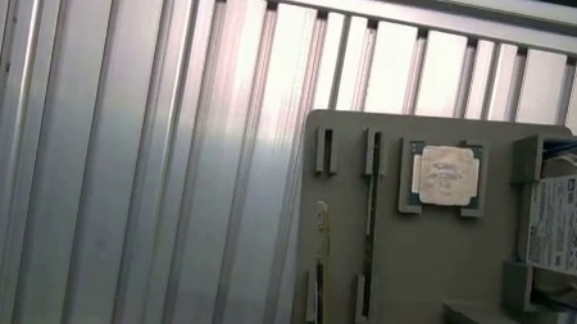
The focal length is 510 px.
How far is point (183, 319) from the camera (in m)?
0.400
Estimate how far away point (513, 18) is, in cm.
39.4
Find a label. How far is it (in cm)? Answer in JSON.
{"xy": [562, 199], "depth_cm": 32.5}
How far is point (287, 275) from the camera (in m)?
0.398
